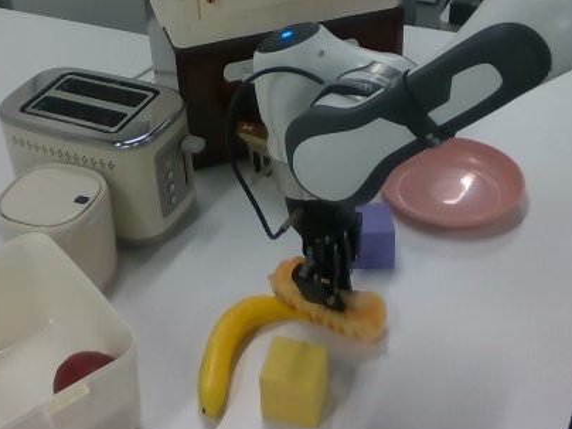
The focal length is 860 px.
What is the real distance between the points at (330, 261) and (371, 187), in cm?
23.0
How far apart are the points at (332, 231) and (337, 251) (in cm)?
4.2
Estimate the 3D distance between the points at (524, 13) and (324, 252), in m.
0.398
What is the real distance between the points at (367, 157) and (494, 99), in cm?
12.0
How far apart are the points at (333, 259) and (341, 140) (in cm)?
26.2
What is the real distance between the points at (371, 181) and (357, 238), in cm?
28.4
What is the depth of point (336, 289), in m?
0.993
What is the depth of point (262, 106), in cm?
89.1
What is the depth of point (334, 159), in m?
0.756
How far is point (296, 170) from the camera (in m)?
0.788
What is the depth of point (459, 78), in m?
0.684
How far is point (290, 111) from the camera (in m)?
0.868
